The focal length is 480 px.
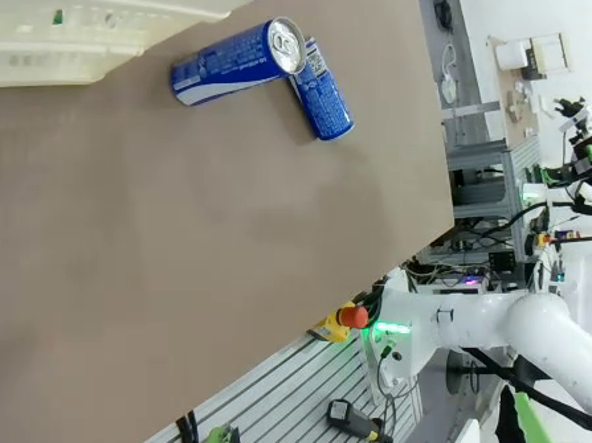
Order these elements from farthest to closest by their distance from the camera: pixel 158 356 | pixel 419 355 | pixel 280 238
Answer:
pixel 419 355 > pixel 280 238 > pixel 158 356

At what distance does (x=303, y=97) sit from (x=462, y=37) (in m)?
3.755

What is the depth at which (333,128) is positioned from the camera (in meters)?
0.677

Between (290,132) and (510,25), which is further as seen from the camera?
(510,25)

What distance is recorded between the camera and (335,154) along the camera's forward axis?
0.825m

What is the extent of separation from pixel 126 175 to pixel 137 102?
0.076 metres

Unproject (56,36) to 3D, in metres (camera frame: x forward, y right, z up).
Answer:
(0.260, -0.151, 0.116)

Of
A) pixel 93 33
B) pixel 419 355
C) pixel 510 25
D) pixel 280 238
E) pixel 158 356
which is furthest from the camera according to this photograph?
pixel 510 25

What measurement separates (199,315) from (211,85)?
24.9 cm

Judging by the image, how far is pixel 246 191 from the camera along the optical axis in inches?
24.05

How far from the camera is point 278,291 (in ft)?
2.140

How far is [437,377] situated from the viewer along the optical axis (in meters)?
3.145

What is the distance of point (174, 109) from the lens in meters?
0.503

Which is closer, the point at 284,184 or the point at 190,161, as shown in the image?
the point at 190,161

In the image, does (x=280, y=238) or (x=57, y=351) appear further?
(x=280, y=238)

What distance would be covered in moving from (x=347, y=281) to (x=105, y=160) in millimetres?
502

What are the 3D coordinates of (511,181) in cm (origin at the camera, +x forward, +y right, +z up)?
(218.7, 105.5, 20.2)

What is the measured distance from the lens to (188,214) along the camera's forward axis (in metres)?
0.519

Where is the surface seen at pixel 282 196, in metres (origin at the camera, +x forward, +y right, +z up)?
(0.682, -0.019, 0.036)

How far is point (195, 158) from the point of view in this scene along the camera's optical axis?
0.532m

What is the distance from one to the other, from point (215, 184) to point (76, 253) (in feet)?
0.675

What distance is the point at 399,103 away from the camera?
1.009 meters

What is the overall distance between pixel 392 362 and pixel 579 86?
338.9 cm
